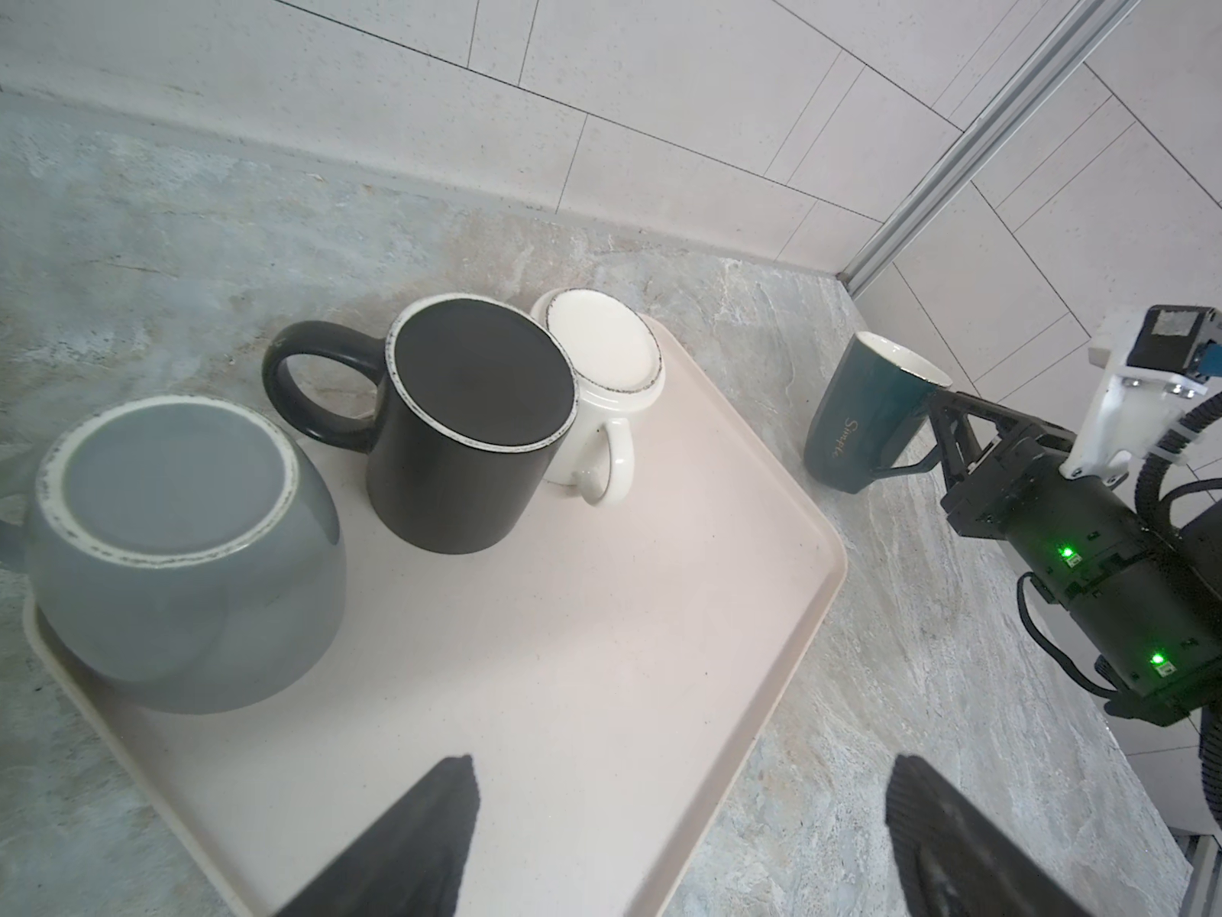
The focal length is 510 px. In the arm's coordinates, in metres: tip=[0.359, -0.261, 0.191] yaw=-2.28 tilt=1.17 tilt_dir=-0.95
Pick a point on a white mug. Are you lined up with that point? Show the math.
White mug: pixel (612, 348)
Where the gripper would land if lowered straight down: (470, 851)
Offset right in the image ≈ 0.008 m
Offset up in the image ≈ 0.213 m
Image right, in the arm's axes = (cos(yaw), sin(yaw)) = (cos(-2.28), sin(-2.28)) = (-0.651, -0.759)
Image up, in the arm's axes = (-sin(yaw), cos(yaw)) = (0.759, -0.651)
Move = offset right × image right + offset up × image up = 0.008 × (-0.651, -0.759) + 0.213 × (0.759, -0.651) = (0.156, -0.145) m
Goal = tip + move = (0.359, -0.261) + (0.156, -0.145) = (0.515, -0.406) m
Distance to move = √(0.156² + (-0.145)²) = 0.213 m
Lined up (within 0.02 m)? 0.213 ≥ 0.02, so no
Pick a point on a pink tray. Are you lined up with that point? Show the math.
Pink tray: pixel (592, 654)
Where the gripper would land if lowered straight down: (470, 851)
Offset right in the image ≈ 0.045 m
Offset up in the image ≈ 0.086 m
Image right, in the arm's axes = (cos(yaw), sin(yaw)) = (cos(-2.28), sin(-2.28)) = (-0.651, -0.759)
Image up, in the arm's axes = (-sin(yaw), cos(yaw)) = (0.759, -0.651)
Move = offset right × image right + offset up × image up = 0.045 × (-0.651, -0.759) + 0.086 × (0.759, -0.651) = (0.036, -0.090) m
Goal = tip + move = (0.359, -0.261) + (0.036, -0.090) = (0.395, -0.351) m
Distance to move = √(0.036² + (-0.090)²) = 0.097 m
Lined up (within 0.02 m)? 0.097 ≥ 0.02, so no
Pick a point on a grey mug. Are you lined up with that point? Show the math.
Grey mug: pixel (179, 549)
Where the gripper would land if lowered straight down: (470, 851)
Offset right in the image ≈ -0.108 m
Offset up in the image ≈ 0.055 m
Image right, in the arm's axes = (cos(yaw), sin(yaw)) = (cos(-2.28), sin(-2.28)) = (-0.651, -0.759)
Image up, in the arm's axes = (-sin(yaw), cos(yaw)) = (0.759, -0.651)
Move = offset right × image right + offset up × image up = -0.108 × (-0.651, -0.759) + 0.055 × (0.759, -0.651) = (0.112, 0.046) m
Goal = tip + move = (0.359, -0.261) + (0.112, 0.046) = (0.471, -0.215) m
Distance to move = √(0.112² + 0.046²) = 0.121 m
Lined up (within 0.02 m)? 0.121 ≥ 0.02, so no
